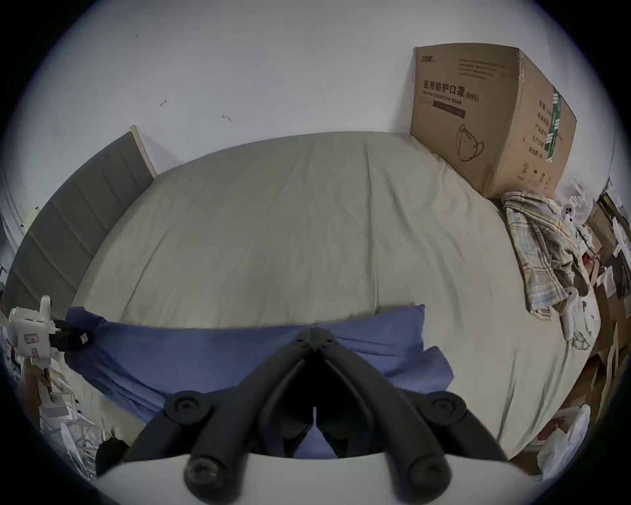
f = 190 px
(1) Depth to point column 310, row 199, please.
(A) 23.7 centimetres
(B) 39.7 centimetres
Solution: (B)
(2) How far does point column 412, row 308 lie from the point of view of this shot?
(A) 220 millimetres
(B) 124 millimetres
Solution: (A)
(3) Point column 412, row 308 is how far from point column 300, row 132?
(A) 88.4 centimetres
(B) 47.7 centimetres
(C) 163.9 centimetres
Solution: (A)
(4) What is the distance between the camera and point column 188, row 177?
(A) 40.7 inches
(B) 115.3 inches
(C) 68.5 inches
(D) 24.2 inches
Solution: (D)
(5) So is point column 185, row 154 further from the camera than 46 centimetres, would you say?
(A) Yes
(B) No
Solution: (A)
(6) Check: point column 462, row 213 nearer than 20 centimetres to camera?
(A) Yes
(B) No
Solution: (B)
